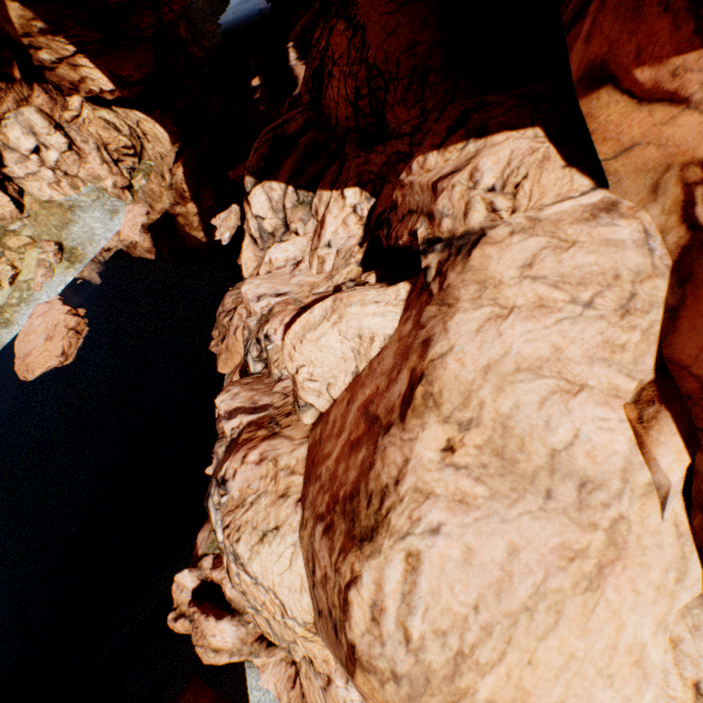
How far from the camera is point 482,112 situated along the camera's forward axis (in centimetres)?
666

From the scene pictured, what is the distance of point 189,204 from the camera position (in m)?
23.9

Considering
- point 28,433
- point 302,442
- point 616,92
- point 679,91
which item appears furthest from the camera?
point 28,433

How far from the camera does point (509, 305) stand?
4.61m

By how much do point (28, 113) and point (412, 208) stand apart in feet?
90.2

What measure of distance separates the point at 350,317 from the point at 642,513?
179 inches

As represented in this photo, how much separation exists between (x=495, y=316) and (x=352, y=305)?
2.55 m

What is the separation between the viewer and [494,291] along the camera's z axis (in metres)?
4.80

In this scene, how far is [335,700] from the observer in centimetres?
588

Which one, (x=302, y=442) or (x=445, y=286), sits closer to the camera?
(x=445, y=286)

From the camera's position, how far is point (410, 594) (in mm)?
3605

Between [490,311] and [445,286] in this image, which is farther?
[445,286]

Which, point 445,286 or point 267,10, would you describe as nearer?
point 445,286

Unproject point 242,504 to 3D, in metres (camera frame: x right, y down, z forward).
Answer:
(-1.99, 2.80, 6.41)

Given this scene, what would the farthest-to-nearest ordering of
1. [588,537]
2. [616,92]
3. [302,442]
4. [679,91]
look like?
[302,442] > [616,92] > [679,91] > [588,537]

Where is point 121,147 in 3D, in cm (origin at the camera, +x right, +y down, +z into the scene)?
(-1668, -1477, 2548)

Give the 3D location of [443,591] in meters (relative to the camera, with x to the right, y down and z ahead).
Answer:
(0.93, 2.44, 3.58)

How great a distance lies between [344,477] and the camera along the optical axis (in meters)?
5.06

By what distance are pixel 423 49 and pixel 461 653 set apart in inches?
534

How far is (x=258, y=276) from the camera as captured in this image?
12.9 m

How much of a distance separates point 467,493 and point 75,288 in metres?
25.9

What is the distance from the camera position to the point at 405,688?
134 inches

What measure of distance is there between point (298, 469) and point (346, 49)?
13129 millimetres
